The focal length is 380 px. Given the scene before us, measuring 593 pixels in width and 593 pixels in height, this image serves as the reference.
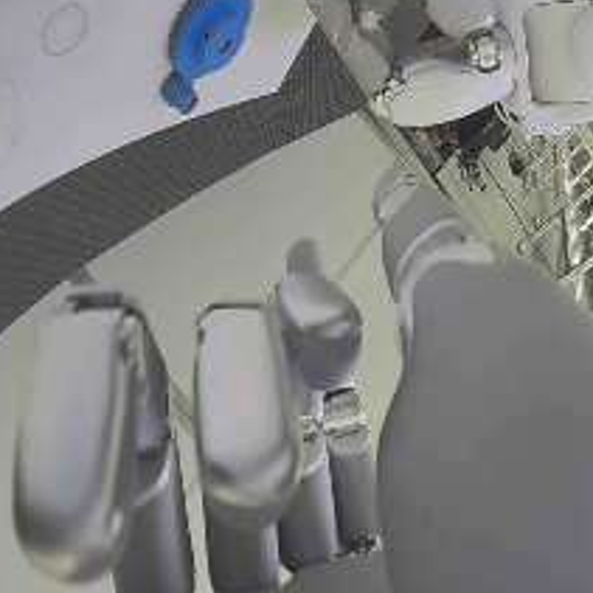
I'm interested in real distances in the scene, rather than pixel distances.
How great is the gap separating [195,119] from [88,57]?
14.2 centimetres

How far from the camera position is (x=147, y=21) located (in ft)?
0.640

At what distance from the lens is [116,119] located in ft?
0.775

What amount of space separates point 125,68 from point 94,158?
5.9 cm

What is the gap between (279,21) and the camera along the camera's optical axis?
29.6cm

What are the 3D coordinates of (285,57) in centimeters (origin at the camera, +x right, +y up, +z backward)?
(-1.9, 18.9, -35.4)

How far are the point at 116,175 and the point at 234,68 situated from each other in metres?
0.117

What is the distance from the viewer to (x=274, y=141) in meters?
0.519

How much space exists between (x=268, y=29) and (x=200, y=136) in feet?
0.332

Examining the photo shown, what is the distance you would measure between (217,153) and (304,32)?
136 mm

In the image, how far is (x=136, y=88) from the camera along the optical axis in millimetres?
231

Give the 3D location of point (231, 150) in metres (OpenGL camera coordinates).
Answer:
(-0.078, 0.134, -0.432)

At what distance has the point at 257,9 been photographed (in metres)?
0.261

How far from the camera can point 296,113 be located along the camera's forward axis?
0.506 m

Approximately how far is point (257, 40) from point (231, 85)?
1.63 inches

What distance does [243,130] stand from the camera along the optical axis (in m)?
0.412

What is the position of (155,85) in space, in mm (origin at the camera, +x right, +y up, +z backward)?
(-101, 113, -244)

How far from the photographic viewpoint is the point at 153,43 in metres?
0.212
